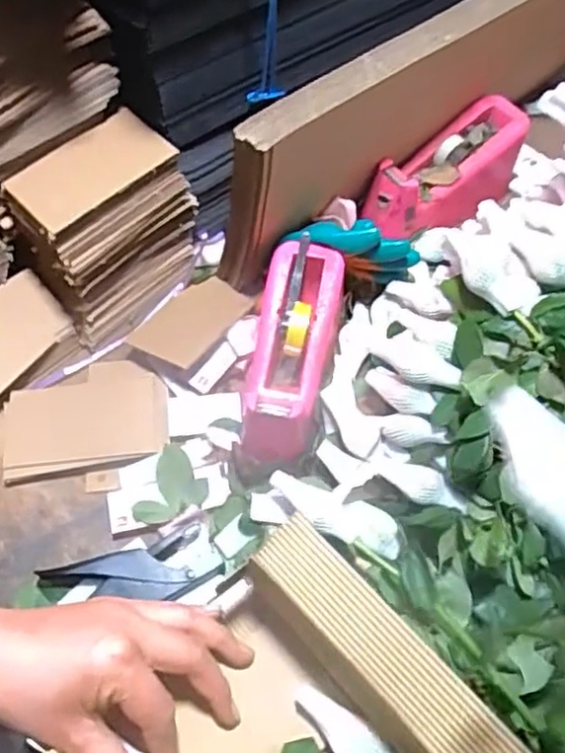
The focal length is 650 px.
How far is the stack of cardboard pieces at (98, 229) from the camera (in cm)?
64.0
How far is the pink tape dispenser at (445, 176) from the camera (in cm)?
69.6
